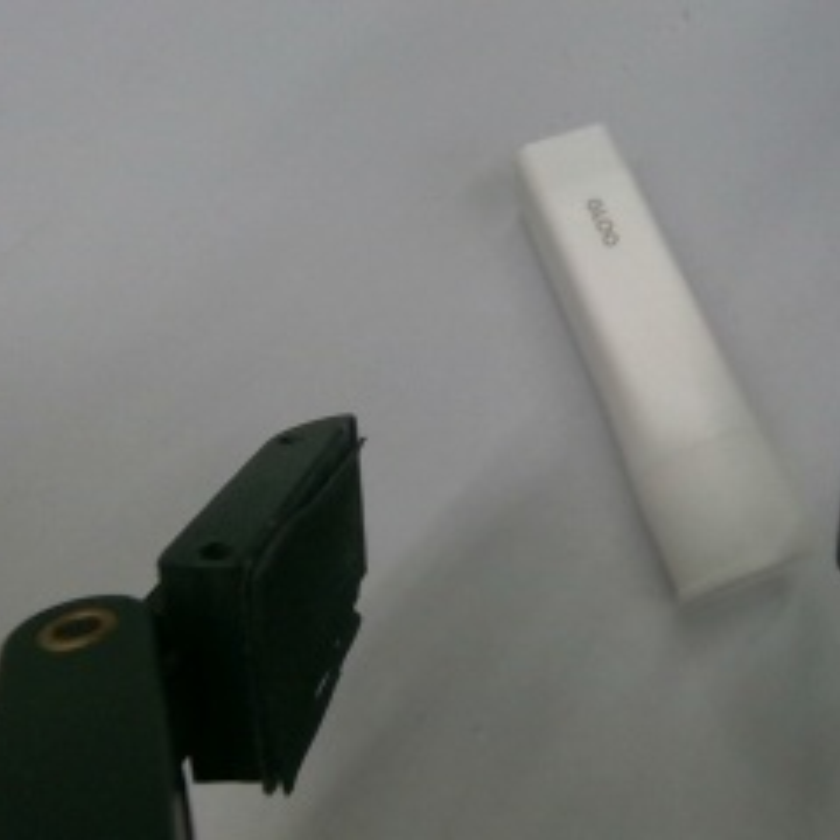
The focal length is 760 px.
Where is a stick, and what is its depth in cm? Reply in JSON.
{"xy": [659, 376], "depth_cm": 12.9}
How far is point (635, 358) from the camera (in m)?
0.13
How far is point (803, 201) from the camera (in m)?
0.16
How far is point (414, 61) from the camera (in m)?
0.17
